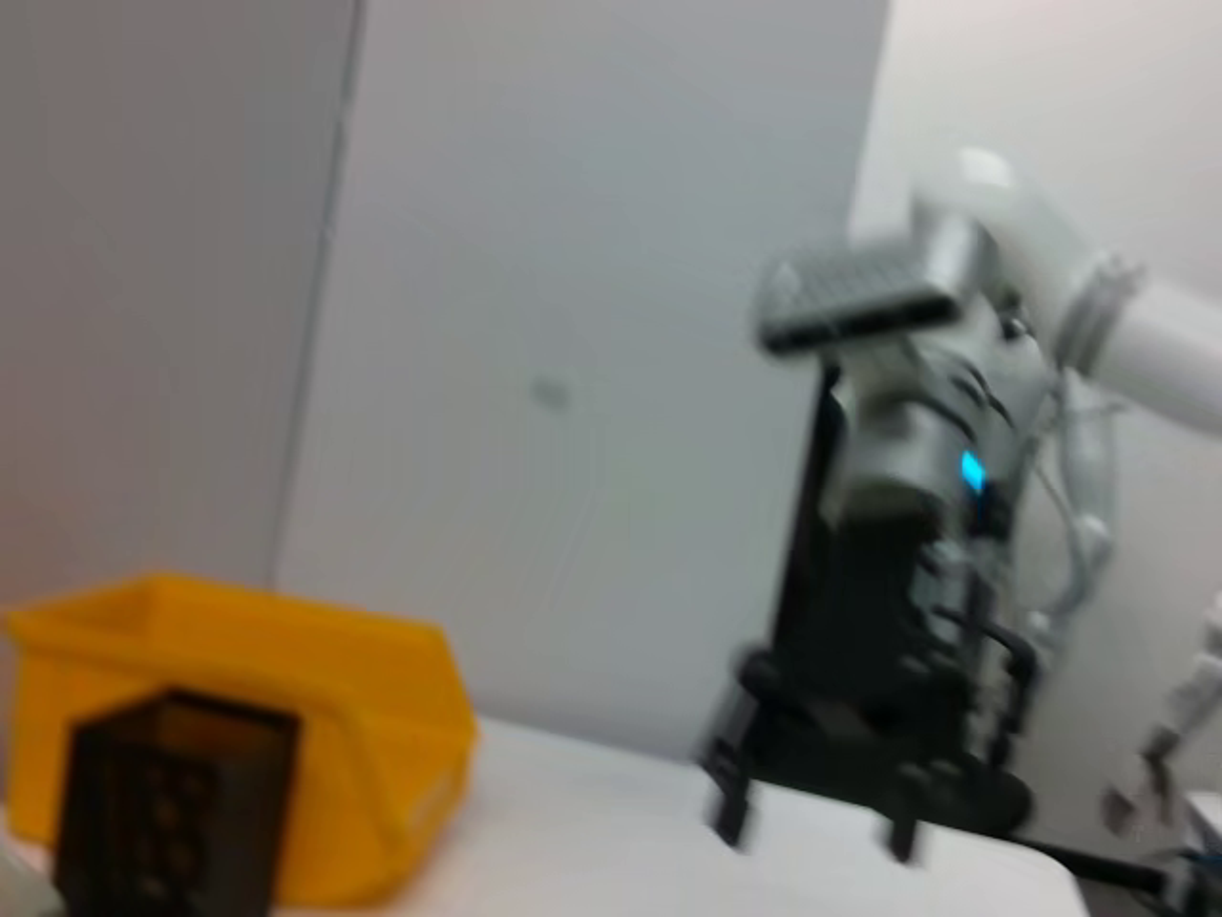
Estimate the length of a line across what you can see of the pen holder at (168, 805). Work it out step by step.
Actual size ≈ 9.4 cm
Opposite edges: (63, 795), (284, 825)
Apparent size = sqrt((284 - 63)^2 + (825 - 795)^2) = 223 px
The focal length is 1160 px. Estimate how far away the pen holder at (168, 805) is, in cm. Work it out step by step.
Depth = focal length * actual size / apparent size = 1160 * 9.4 / 223 = 48.9 cm
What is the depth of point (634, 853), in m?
0.702
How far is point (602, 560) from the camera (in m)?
0.918
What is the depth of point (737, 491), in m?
0.902
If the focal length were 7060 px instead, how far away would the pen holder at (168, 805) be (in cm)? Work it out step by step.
Depth = focal length * actual size / apparent size = 7060 * 9.4 / 223 = 297.6 cm
